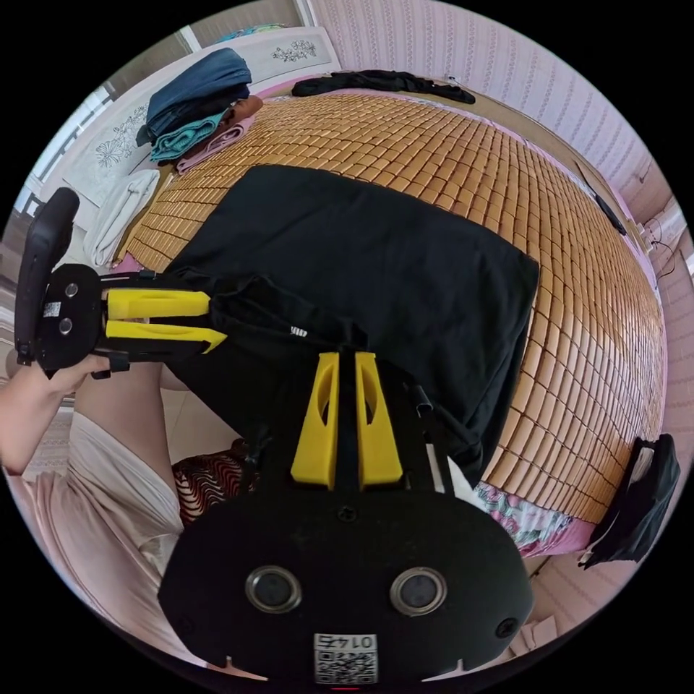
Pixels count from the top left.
Relative to the camera, the spot at pixel (469, 357) sits at a depth of 14.9 centimeters.
Measured from the camera, the spot at pixel (219, 228) is 20.5 centimeters away.
The z-distance from the camera to the spot at pixel (364, 310) is 16.7 centimeters.
The spot at pixel (385, 257) appears at a camera distance of 17.2 centimeters.
A string stretched from the spot at pixel (387, 284) to the spot at pixel (469, 357) would measure 9.3 centimeters.
